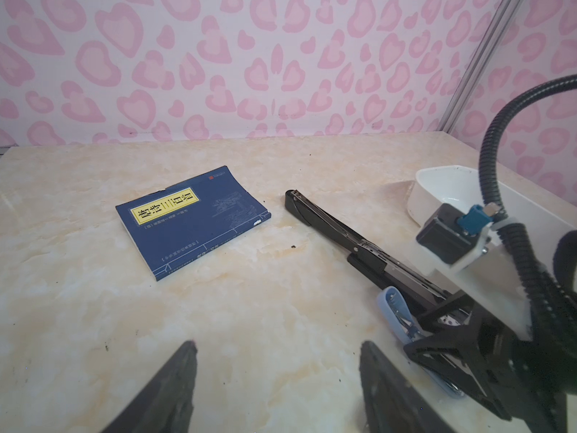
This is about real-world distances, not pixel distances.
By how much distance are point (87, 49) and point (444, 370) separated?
0.685 m

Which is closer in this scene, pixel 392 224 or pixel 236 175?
pixel 392 224

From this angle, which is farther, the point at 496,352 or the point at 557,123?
the point at 557,123

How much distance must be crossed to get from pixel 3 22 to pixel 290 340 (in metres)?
0.635

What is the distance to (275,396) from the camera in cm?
21.9

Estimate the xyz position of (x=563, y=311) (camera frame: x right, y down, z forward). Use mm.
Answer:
(147, 48, 138)

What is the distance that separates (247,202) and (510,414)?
34.6 centimetres

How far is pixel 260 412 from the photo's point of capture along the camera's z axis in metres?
0.209

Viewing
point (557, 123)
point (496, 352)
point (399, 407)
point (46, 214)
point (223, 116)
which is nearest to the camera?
point (399, 407)

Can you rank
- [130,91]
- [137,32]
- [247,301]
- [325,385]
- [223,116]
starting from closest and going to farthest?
[325,385]
[247,301]
[137,32]
[130,91]
[223,116]

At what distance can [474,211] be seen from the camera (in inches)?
6.41

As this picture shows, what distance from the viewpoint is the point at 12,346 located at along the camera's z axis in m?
0.212

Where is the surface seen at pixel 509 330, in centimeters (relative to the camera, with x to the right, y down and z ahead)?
(14.9, 7.2, 17.3)

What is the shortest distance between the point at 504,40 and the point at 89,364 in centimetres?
105.9

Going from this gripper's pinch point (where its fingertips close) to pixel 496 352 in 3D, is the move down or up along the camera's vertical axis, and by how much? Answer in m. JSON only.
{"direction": "down", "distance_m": 0.034}

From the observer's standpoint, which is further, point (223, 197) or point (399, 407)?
point (223, 197)

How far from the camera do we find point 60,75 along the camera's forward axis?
42.9cm

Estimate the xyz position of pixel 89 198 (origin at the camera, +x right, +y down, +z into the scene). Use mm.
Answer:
(-315, -27, 366)

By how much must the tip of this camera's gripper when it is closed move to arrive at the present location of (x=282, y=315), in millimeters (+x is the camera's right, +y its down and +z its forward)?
(-2, 55, 181)

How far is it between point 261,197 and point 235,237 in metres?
0.102

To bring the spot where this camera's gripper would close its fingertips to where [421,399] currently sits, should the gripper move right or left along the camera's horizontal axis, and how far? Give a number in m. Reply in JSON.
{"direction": "right", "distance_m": 0.041}

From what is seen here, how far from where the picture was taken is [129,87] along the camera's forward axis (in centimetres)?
47.7

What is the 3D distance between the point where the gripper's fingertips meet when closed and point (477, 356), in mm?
168

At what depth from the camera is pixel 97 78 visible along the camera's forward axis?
0.450m

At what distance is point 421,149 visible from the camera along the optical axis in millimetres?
679

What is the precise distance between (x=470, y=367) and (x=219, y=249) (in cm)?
27.8

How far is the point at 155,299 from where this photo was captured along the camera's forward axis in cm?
26.6
